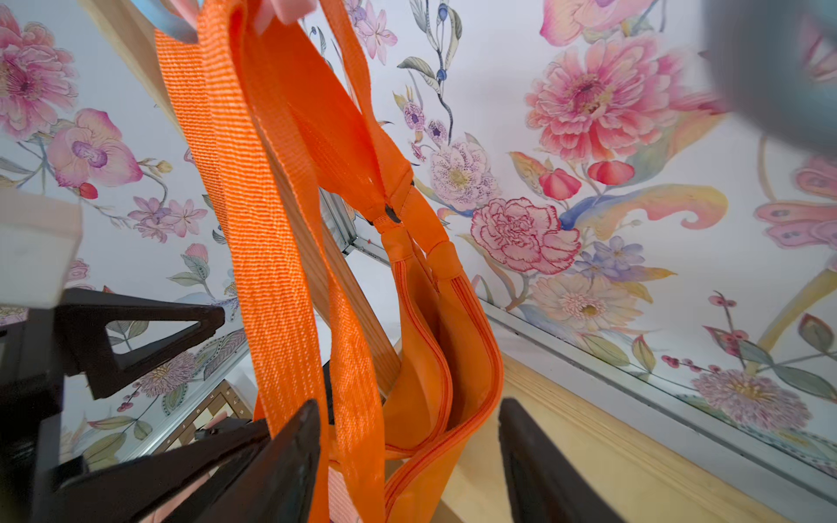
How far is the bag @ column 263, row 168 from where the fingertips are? roughly 9.0 centimetres
